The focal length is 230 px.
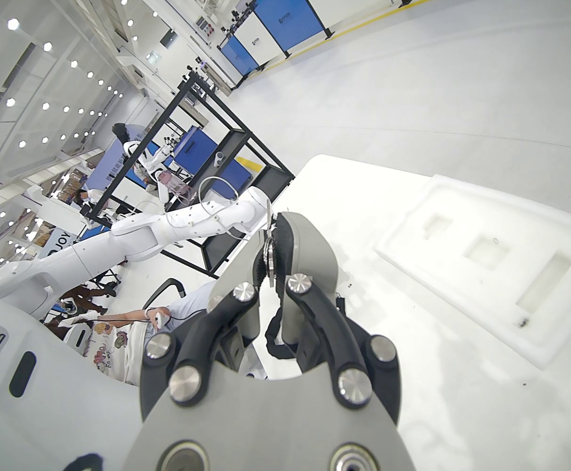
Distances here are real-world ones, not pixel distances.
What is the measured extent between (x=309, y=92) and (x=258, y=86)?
2521 mm

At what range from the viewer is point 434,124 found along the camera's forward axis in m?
1.336

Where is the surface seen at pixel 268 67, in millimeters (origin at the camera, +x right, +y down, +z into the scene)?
(-384, -3670, 4716)

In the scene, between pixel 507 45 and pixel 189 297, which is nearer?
pixel 189 297

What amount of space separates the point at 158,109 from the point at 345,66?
17.609 feet

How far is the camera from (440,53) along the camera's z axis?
1.580 m

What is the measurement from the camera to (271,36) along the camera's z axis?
398.0cm

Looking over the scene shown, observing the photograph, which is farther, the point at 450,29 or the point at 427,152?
the point at 450,29

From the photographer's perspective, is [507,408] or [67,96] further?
[67,96]

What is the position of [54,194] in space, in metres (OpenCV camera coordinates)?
(-5.463, -0.968, 4.853)

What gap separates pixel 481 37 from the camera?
1.383m

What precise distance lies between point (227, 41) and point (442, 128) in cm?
562.4

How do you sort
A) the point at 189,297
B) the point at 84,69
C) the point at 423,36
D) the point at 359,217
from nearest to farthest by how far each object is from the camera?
1. the point at 359,217
2. the point at 189,297
3. the point at 423,36
4. the point at 84,69

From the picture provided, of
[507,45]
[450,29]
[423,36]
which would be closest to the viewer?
[507,45]

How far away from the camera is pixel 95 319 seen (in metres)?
0.915

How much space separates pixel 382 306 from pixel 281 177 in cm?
98.9

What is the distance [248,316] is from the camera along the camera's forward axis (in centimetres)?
8.4

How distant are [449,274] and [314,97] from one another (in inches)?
110.03

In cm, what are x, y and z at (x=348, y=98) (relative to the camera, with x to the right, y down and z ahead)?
(59.8, -130.2, 209.0)

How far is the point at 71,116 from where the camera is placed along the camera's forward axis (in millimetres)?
4987

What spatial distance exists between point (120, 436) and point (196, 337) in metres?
0.475

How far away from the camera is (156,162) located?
8.037 ft

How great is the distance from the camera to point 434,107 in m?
1.396
